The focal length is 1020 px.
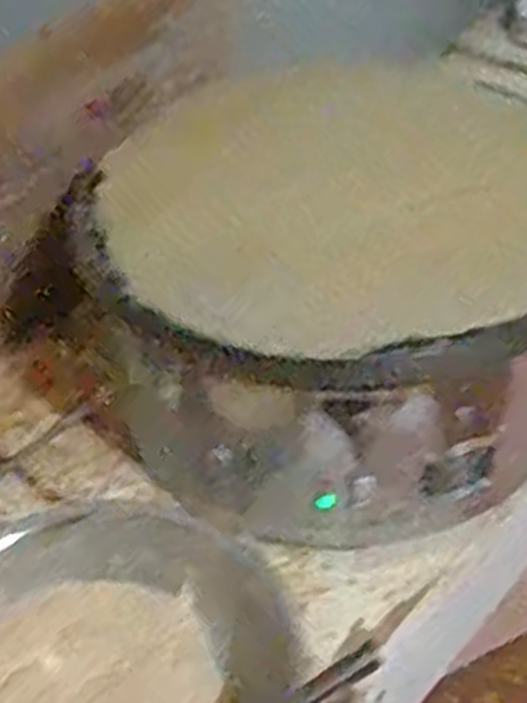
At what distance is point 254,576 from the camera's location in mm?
1028

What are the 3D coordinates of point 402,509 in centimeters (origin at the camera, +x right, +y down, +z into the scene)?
(14.5, 16.6, 106.6)

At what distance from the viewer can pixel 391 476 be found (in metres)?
1.023

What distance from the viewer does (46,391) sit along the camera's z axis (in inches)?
52.62

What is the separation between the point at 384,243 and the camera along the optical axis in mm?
1494

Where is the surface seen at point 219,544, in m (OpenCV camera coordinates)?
(-0.046, 0.203, 1.055)

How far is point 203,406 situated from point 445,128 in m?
0.603

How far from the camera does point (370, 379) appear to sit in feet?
3.104

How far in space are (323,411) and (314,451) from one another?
54mm

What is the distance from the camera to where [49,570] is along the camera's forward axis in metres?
1.045

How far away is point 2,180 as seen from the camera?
47.10 inches

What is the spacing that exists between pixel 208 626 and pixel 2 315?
0.501 m

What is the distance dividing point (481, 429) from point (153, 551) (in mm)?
357

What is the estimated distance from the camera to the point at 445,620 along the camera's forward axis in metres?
1.213

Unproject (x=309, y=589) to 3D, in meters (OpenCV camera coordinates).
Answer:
(0.049, 0.251, 1.057)

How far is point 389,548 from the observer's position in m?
1.110
